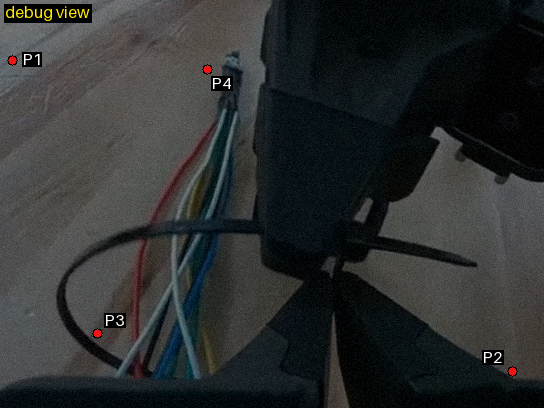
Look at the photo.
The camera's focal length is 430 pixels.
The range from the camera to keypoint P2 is 8.1 inches.
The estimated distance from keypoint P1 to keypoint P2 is 12.4 inches.
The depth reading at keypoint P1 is 9.7 inches.
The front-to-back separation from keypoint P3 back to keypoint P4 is 5.4 inches.
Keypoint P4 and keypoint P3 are 7.8 inches apart.
